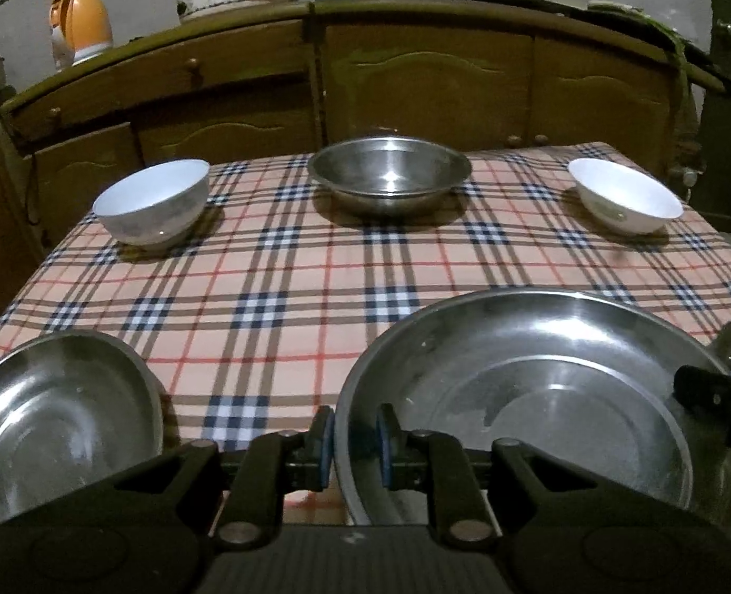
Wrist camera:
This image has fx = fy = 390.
**Question:** How far is the checked tablecloth at x=295, y=281 to the steel bowl at x=389, y=175? Spell it out.
**Answer:** Eight inches

**Question:** How far is the large steel plate at x=526, y=403 to the point at x=438, y=408? Spell it out.
**Answer:** Two inches

**Question:** How far is the point at x=323, y=174 to the point at x=447, y=29? Spell it out.
**Answer:** Sixteen inches

**Question:** How far is the point at x=606, y=270 to the point at x=655, y=322? Spell it out.
**Answer:** Six inches

**Question:** How far is the point at x=279, y=77 to the point at x=268, y=462? Spell it out.
**Answer:** Twenty-seven inches

**Question:** Of the large steel plate at x=526, y=403 and the checked tablecloth at x=295, y=281, which has the smaller depth?
**Answer:** The large steel plate

**Question:** checking depth order, the steel bowl at x=389, y=175 or the point at x=606, y=270 nearer the camera?
**Answer:** The point at x=606, y=270

**Question:** Along the viewing direction, how far away is the point at x=655, y=322? Spell it out.
**Answer:** Seven inches

